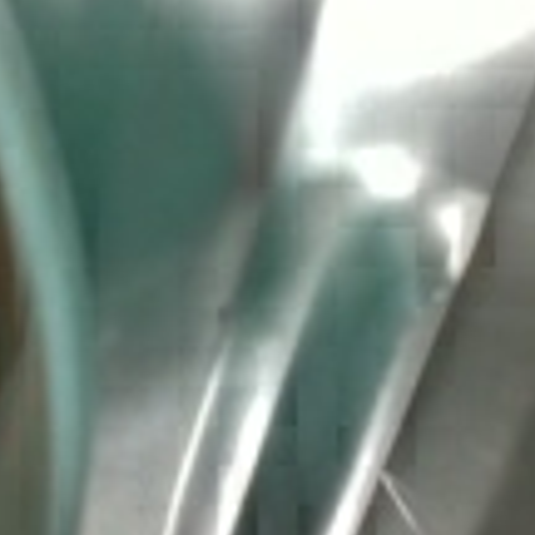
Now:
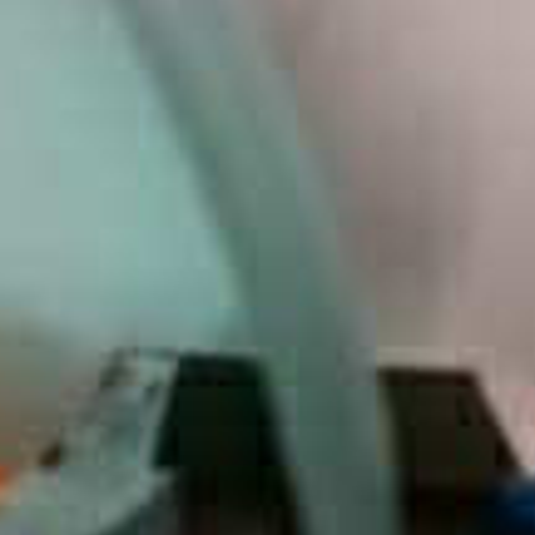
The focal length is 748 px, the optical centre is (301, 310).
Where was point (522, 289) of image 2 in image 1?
out of view
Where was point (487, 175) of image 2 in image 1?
out of view
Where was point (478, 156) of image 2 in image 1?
out of view
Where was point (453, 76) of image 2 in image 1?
out of view
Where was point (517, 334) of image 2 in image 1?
out of view
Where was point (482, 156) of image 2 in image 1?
out of view
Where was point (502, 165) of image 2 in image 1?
out of view
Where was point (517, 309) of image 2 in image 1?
out of view
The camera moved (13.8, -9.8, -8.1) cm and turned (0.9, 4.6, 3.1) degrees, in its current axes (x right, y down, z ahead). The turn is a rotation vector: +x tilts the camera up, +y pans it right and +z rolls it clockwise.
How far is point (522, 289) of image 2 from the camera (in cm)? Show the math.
In image 1: out of view, so can't triangulate
Depth ≈ 21.1 cm
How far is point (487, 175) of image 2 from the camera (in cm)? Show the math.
In image 1: out of view, so can't triangulate
Depth ≈ 20.4 cm
